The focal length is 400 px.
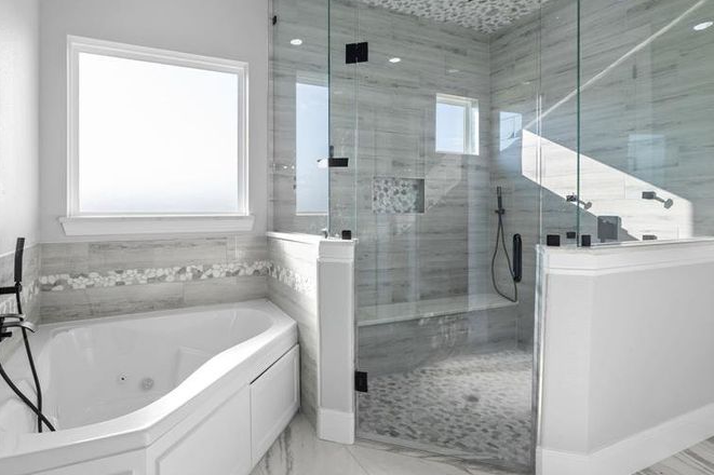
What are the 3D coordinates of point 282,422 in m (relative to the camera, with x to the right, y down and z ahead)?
(-0.40, 0.94, 2.08)

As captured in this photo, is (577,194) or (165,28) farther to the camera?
(165,28)

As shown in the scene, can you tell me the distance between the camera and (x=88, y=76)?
217 centimetres

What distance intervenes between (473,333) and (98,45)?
9.27ft

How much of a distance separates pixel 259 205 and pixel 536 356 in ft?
6.04

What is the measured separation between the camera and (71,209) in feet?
7.07

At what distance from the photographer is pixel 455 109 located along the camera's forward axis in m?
2.45

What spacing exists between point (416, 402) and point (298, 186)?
4.64ft

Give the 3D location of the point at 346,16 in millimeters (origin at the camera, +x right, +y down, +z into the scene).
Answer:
(-68, -1189, 2078)

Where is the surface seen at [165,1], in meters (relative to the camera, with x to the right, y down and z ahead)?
(-1.23, -1.51, 2.33)

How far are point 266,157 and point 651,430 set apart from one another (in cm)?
252

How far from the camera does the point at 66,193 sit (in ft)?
6.98

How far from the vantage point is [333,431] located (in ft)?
6.71

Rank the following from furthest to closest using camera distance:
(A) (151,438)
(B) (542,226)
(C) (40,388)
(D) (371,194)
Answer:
(D) (371,194) > (B) (542,226) > (C) (40,388) > (A) (151,438)

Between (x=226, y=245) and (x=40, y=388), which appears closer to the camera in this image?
(x=40, y=388)

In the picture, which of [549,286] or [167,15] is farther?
[167,15]

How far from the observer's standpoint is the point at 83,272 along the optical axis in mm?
2187

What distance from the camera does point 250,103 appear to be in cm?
264

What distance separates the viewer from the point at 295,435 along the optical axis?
2067 millimetres

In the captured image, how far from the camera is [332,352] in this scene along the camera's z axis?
2.03 m

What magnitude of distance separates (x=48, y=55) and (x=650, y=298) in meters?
3.31

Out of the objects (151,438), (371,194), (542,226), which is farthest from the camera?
(371,194)

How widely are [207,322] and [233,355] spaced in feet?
2.43
